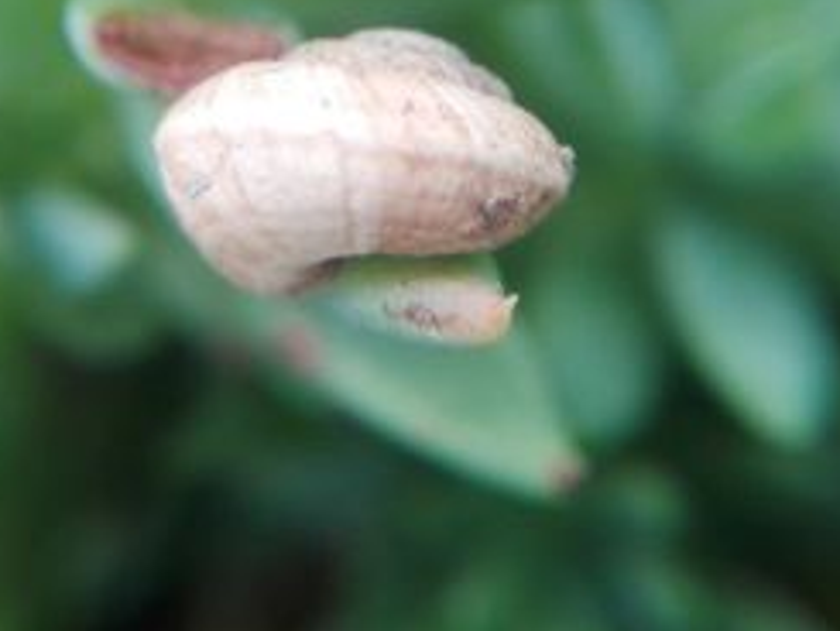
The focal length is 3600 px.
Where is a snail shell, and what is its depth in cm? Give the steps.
Position in the image: (354, 159)
Endpoints: (162, 173), (567, 149)
Size in the image = √((567 - 162)² + (173 - 149)²) = 406 px
True size ≈ 1.1 cm
Distance from the camera = focal length × true size / size in the image = 3600 × 1.1 / 406 = 9.8 cm
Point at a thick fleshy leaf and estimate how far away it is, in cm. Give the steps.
Position in the image: (440, 399)
Endpoints: (276, 324), (581, 457)
Size in the image = √((581 - 276)² + (457 - 324)²) = 333 px
True size ≈ 1.1 cm
Distance from the camera = focal length × true size / size in the image = 3600 × 1.1 / 333 = 11.9 cm
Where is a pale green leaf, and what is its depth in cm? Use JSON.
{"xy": [749, 324], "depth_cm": 12.6}
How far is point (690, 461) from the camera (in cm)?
13.8
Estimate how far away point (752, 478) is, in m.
0.137
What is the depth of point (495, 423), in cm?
11.6
